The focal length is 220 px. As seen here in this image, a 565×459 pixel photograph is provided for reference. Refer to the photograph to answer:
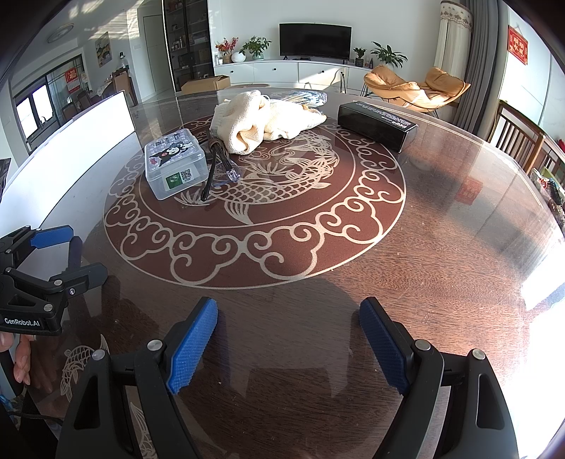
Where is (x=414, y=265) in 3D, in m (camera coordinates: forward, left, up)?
(0.134, -0.091, -0.017)

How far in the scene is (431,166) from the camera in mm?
220

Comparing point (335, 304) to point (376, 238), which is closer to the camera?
point (335, 304)

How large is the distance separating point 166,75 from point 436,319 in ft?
16.319

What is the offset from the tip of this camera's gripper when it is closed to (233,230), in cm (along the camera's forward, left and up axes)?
(2.5, 3.9, 4.5)

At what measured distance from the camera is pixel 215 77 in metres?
2.096

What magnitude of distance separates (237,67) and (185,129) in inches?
117.19

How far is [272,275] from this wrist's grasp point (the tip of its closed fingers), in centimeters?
1.9

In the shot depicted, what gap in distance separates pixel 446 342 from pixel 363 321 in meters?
0.064

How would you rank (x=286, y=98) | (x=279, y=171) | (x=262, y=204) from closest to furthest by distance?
(x=262, y=204) < (x=279, y=171) < (x=286, y=98)

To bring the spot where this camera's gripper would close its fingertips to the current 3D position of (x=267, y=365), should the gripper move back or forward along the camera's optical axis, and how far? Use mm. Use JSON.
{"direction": "back", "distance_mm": 30}

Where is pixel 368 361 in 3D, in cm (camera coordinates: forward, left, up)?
(9.9, -4.4, -6.4)

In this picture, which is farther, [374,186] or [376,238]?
[374,186]

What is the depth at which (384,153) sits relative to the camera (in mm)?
228

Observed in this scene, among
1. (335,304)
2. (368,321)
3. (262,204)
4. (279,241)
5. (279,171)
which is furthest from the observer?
(279,171)

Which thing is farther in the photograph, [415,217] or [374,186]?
[374,186]

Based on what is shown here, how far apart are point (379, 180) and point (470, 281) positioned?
12.6cm

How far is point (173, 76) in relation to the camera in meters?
2.337

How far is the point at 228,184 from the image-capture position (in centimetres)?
18.8

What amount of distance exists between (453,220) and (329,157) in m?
0.145

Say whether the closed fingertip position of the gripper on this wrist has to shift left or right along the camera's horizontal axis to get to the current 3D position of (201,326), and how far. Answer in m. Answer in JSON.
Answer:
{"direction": "left", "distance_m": 0.041}

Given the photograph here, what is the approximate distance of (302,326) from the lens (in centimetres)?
11.3

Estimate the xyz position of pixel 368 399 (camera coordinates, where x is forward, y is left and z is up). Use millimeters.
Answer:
(85, -43, -82)

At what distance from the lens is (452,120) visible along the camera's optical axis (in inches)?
66.82

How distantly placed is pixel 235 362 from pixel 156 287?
0.073 meters

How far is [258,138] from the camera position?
0.198 meters

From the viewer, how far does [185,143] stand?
18.2 cm
